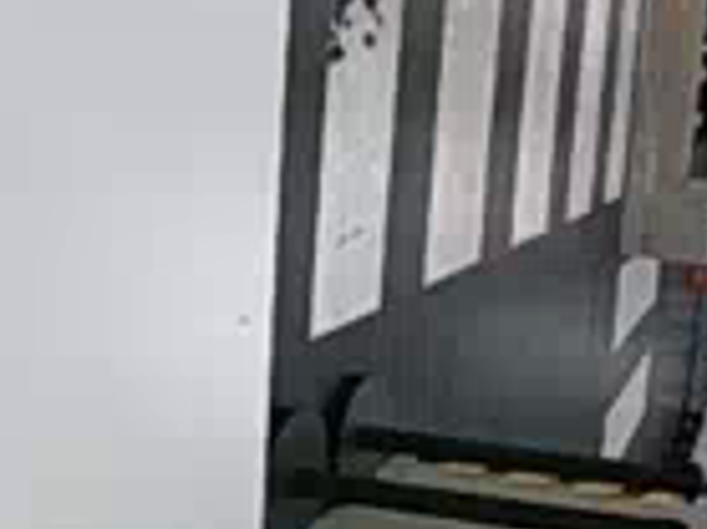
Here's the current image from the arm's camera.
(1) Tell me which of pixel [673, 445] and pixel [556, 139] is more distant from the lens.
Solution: pixel [673, 445]
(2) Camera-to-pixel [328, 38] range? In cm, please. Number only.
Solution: 246
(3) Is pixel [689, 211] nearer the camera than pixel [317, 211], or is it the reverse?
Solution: pixel [317, 211]
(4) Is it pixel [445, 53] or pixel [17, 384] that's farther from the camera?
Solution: pixel [445, 53]
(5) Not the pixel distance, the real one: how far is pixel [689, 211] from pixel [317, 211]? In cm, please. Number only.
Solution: 452
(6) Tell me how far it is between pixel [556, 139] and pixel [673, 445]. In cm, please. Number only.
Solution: 706
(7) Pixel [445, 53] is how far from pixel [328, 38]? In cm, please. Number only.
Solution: 75
